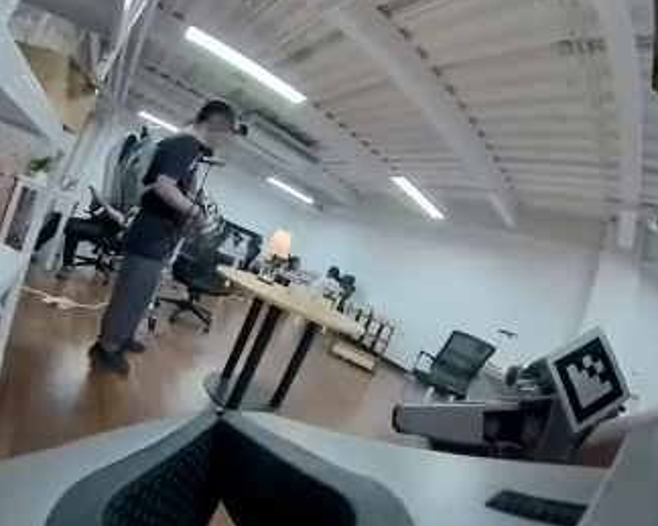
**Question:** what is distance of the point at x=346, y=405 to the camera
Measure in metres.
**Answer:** 2.66

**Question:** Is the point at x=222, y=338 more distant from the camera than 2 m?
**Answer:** Yes.

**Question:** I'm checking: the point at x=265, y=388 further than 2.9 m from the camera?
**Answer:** No.

